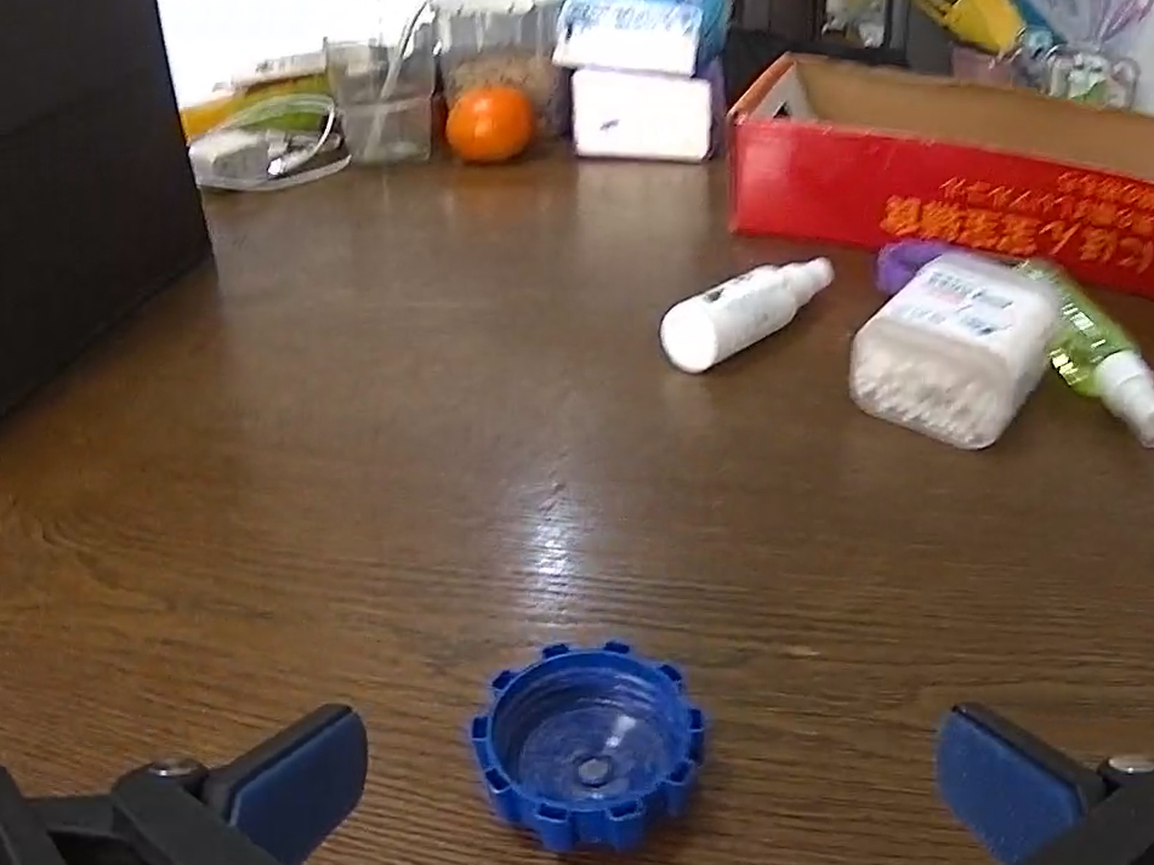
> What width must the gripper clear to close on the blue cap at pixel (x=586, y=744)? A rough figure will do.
5cm
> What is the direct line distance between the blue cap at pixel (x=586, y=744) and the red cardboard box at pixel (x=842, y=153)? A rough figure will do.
36cm
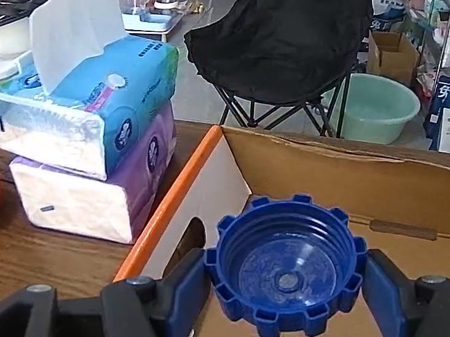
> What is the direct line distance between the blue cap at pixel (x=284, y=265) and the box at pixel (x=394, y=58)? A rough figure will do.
202cm
